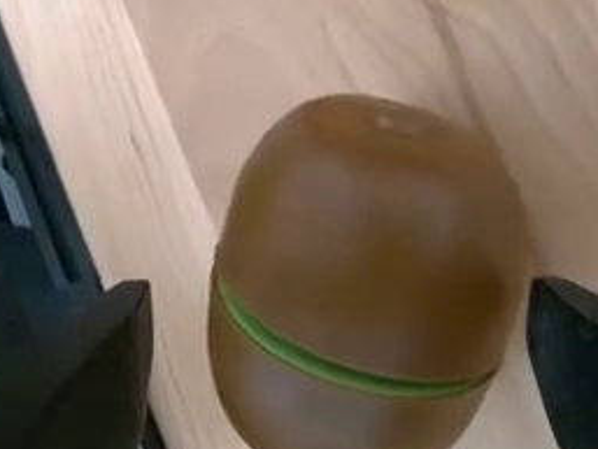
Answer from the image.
- How far is the point at (422, 368) to the kiwi @ (368, 284)?
- 0.6 inches
- How far is the point at (68, 54) to the point at (561, 387)?
- 5.8 inches
- How far is the point at (33, 75) to the point at (513, 252)?
- 5.6 inches
- How far is the point at (394, 61) to the point at (152, 419)?
- 4.5 inches
- Is the point at (561, 387) or is the point at (394, 61) the farther one from the camera?
- the point at (394, 61)
